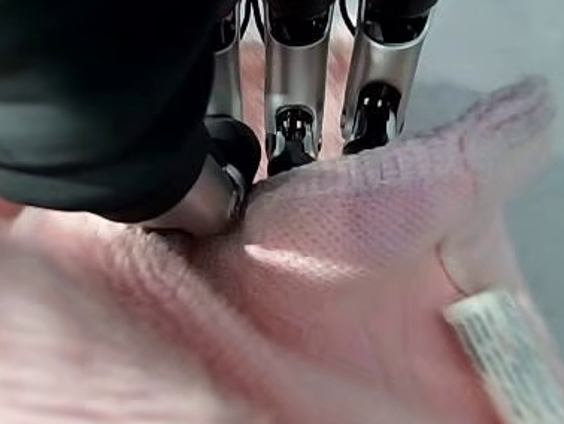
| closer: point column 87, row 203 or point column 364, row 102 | Point column 87, row 203 |
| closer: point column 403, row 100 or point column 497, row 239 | Point column 403, row 100 |
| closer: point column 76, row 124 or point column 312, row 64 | Point column 76, row 124 |
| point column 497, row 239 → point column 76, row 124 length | 17.3 cm |
